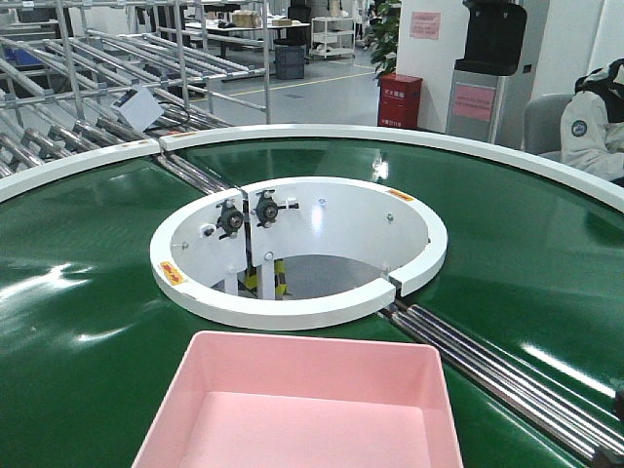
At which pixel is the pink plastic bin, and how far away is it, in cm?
(227, 388), 67.8 cm
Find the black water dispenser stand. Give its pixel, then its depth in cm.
(489, 90), 328.3 cm
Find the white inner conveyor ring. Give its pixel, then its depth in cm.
(274, 253), 136.1 cm
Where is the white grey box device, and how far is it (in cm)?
(138, 106), 199.1 cm
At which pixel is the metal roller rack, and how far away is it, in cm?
(77, 77), 218.3 cm
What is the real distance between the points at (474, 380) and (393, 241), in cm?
56.1
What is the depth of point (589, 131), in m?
1.737
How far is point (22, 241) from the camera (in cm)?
107.7
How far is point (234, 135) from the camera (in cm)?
172.3
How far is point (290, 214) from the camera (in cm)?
132.8
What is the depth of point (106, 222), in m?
1.178
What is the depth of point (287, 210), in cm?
131.9
